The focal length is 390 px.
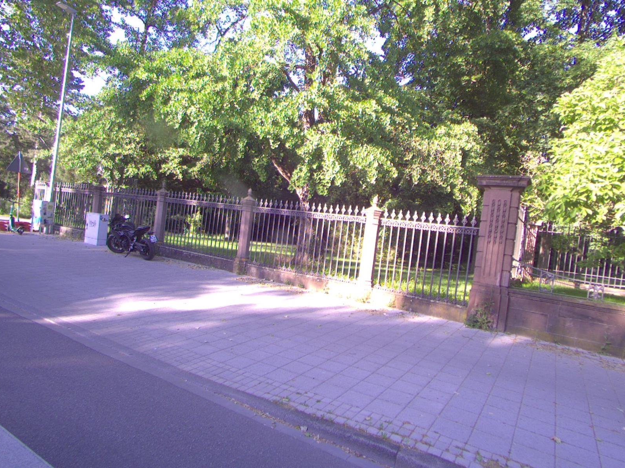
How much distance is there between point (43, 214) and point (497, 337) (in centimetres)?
1647

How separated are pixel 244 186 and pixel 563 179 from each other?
26.9m

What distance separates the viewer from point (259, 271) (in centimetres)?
1001

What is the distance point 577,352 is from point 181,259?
10006 millimetres

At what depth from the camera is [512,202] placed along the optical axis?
6780mm

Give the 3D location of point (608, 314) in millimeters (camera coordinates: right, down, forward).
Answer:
(4772, 1256, 5985)

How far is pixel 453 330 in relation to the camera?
21.6 ft

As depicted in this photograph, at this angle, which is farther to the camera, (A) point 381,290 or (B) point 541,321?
(A) point 381,290

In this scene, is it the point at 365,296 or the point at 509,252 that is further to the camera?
the point at 365,296

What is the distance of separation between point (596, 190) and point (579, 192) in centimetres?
28

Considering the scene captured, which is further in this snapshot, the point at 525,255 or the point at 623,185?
the point at 525,255

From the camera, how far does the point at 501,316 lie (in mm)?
6750

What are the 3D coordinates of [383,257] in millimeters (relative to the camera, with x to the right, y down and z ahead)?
(1548, 492, 8351)

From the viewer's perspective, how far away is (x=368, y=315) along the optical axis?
7.19 metres

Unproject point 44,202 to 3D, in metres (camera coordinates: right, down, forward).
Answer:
(-10.42, -1.17, 15.51)

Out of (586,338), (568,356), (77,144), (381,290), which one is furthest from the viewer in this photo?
(77,144)

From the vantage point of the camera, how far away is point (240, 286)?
28.9 ft

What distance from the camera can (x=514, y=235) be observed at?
6767 mm

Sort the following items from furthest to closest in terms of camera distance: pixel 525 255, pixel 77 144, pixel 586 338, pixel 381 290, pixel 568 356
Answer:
pixel 77 144 → pixel 525 255 → pixel 381 290 → pixel 586 338 → pixel 568 356

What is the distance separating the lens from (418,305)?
768cm

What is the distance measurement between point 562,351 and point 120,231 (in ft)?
36.4

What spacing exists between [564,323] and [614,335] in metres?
0.69

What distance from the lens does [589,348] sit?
609cm
